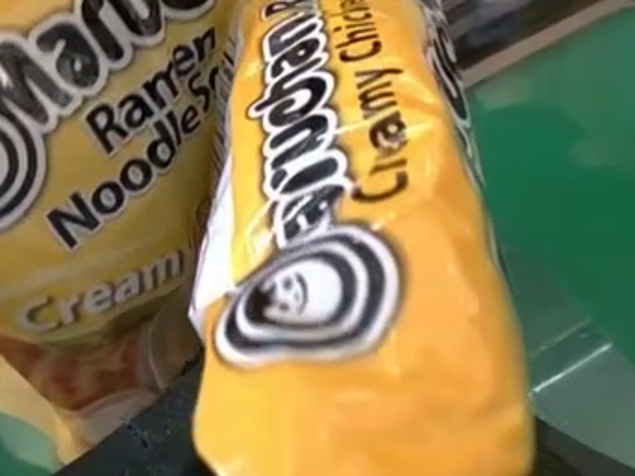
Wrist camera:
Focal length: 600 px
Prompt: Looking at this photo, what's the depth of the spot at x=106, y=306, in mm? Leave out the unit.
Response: 127

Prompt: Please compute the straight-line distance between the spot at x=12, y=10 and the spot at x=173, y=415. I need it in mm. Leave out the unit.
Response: 78

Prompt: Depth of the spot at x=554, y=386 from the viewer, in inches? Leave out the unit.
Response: 7.0

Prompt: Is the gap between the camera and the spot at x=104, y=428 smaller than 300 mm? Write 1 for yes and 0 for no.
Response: 1

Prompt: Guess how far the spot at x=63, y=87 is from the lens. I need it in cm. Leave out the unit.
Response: 11.0

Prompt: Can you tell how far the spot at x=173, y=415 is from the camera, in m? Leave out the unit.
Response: 0.075

